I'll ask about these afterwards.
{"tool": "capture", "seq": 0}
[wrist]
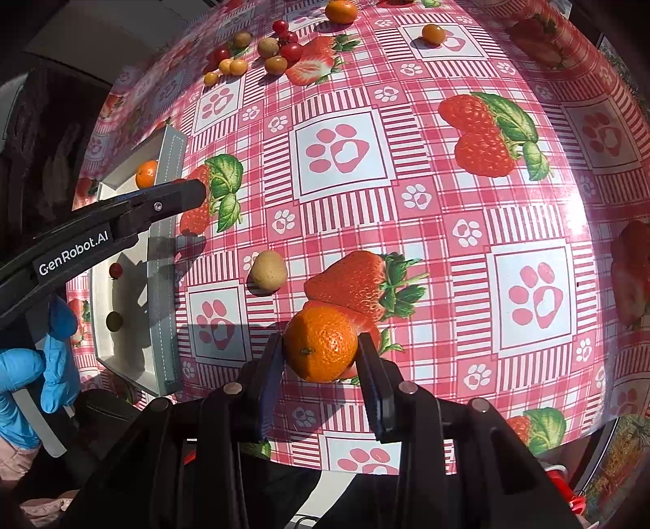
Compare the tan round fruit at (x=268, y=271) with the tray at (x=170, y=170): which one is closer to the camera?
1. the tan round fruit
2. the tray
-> 1
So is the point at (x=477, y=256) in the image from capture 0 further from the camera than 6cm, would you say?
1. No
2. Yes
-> 2
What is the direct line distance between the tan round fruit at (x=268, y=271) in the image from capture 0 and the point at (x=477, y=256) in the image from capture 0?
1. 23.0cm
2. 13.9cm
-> 2
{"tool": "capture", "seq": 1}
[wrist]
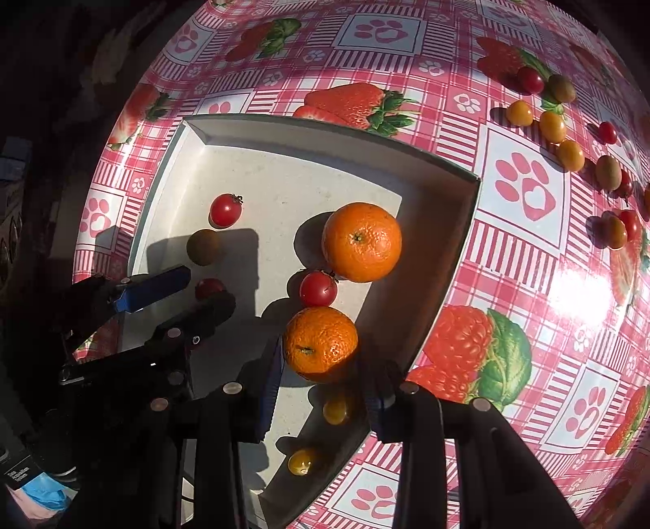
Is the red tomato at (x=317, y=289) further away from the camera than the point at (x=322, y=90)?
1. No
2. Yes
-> 1
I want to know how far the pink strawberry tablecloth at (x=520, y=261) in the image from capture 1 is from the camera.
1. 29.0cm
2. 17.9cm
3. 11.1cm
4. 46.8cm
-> 3
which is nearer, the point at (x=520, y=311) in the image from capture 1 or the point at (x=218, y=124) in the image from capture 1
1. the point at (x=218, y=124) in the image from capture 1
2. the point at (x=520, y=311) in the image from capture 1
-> 2
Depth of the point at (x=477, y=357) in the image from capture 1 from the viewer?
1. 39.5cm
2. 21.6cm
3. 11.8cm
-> 3
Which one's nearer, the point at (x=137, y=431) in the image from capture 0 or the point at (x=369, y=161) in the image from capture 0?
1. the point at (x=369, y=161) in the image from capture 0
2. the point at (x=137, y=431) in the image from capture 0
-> 2
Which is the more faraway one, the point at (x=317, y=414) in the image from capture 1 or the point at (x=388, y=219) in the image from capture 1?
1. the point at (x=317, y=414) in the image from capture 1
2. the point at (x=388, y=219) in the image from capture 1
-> 1
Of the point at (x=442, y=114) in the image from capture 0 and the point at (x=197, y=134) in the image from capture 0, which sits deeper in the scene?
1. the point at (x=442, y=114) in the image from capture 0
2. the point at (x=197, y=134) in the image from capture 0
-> 2
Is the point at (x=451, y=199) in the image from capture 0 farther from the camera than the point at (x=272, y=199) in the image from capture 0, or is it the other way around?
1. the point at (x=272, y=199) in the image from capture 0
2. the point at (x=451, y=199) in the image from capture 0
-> 1
